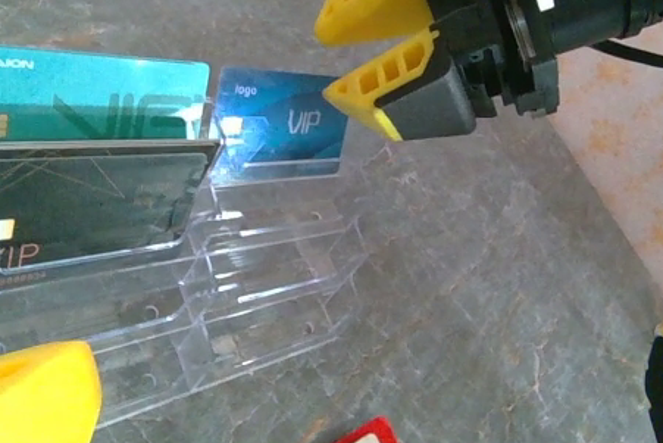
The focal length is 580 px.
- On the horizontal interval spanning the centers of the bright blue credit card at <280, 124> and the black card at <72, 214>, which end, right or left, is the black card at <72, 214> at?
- Left.
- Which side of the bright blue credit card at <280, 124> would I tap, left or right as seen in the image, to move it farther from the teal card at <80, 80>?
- Left.
